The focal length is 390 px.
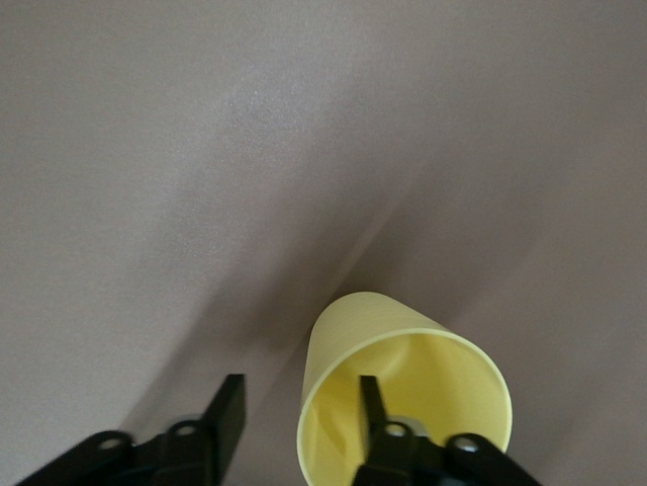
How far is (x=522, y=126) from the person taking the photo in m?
0.211

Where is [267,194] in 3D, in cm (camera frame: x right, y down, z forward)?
(-3.0, -2.7, 20.1)

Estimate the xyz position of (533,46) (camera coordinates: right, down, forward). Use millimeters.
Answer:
(109, -106, 204)

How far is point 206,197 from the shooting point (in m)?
0.198

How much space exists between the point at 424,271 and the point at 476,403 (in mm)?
77

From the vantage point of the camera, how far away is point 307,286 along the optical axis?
211 millimetres

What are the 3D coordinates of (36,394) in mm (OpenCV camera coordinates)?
(-152, 77, 204)

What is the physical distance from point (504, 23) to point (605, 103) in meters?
0.072

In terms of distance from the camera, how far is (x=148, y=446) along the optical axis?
116 millimetres

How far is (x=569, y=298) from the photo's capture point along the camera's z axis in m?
0.230

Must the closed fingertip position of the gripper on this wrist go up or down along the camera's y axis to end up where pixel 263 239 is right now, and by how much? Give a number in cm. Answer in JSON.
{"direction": "up", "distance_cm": 6.6}

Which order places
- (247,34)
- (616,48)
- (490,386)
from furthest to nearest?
(616,48) → (247,34) → (490,386)

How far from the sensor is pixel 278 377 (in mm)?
217

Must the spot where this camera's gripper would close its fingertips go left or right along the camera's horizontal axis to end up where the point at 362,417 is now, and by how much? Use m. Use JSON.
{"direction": "right", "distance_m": 0.023}

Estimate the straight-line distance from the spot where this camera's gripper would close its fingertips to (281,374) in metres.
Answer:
0.056

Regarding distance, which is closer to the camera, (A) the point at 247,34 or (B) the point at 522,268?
(A) the point at 247,34

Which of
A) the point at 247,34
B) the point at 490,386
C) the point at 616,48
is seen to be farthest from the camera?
the point at 616,48

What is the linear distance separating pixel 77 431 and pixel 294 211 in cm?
16.7

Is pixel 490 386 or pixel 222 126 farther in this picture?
pixel 222 126

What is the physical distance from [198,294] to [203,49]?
12.1 cm

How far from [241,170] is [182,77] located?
2.04 inches

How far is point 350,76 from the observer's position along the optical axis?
0.197 m

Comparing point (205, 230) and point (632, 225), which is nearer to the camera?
point (205, 230)

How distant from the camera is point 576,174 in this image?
218 mm

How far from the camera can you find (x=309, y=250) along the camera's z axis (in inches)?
8.20

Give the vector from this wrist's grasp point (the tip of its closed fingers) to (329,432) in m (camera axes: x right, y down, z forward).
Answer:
(0.011, 0.021, 0.011)

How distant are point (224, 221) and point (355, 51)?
108mm
